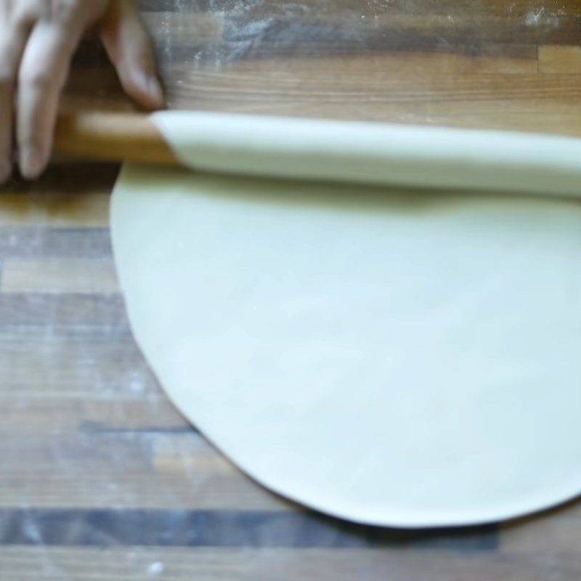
Calculate the distance from the spot at pixel (373, 495) to the wooden rolling pin located at (112, 139). Use centimetres. Tell me briefly.

Roughly 22.5 centimeters.

Depth of the spot at pixel (404, 342) from the viewer in centimetres? Answer in a sentence.

I'd estimate 57.3 centimeters.

Judging from the image, how far is the spot at pixel (404, 342) from the spot at pixel (290, 237) in centimetres? Answer in a sentence.

The distance is about 8.2 centimeters.

